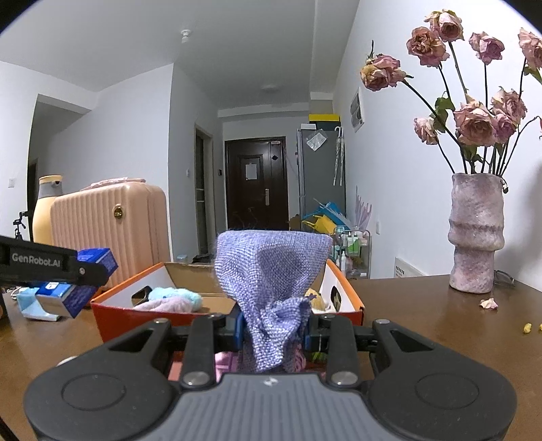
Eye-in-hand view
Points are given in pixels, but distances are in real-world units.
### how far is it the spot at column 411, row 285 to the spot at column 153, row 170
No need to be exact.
2.80 metres.

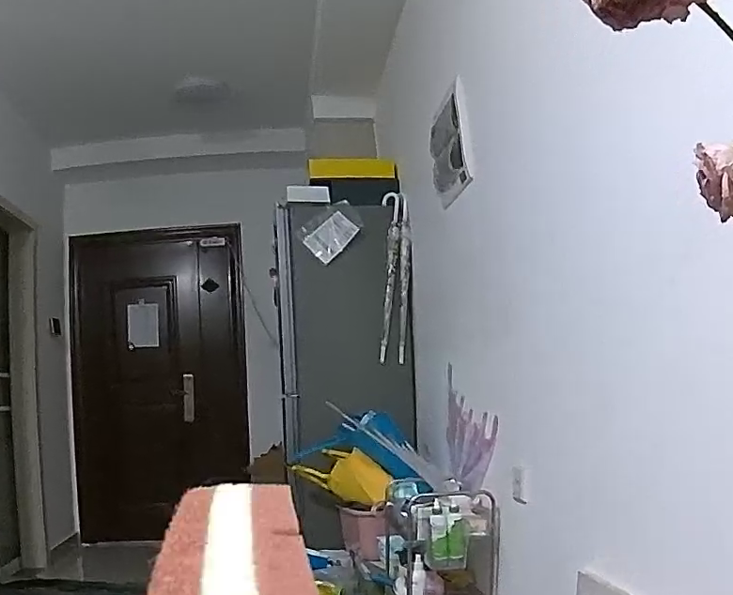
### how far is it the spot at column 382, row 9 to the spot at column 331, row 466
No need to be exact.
1.92 metres.

